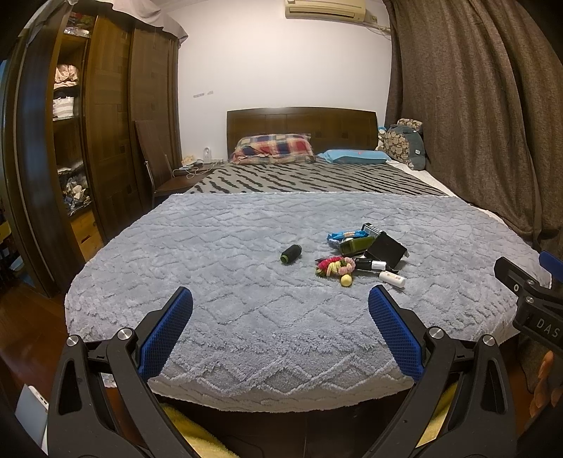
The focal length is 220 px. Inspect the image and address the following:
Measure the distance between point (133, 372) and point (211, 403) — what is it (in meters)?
0.322

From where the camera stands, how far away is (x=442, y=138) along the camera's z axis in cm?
109.2

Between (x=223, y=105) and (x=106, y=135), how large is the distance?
1.200 meters

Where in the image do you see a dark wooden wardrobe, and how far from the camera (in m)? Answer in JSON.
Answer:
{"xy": [106, 141], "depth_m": 0.985}

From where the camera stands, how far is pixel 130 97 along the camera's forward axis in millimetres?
1088

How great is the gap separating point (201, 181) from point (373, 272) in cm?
110.6

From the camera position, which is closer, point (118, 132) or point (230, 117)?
point (118, 132)

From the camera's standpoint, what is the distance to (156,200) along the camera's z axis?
1477 millimetres

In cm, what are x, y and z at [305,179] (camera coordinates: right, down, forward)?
(13.2, -26.4, 117.9)

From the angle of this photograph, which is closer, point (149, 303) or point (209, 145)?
point (149, 303)

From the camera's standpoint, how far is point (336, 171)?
134.3cm

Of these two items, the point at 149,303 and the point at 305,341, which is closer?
the point at 305,341

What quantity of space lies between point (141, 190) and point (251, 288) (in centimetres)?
152.2

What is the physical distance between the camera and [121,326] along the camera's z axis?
276 mm

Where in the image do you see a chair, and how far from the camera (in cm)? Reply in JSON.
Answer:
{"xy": [158, 169], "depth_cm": 150.7}

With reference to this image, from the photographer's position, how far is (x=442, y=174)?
1150 millimetres

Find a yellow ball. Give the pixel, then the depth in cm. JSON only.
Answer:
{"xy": [346, 280], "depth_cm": 37.4}

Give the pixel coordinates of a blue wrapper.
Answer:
(345,235)

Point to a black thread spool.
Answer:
(291, 254)

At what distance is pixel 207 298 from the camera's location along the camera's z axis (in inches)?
13.94

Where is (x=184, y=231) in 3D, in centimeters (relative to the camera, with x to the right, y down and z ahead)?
(-28.5, 1.3, 59.3)

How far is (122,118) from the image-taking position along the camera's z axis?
109.6 centimetres
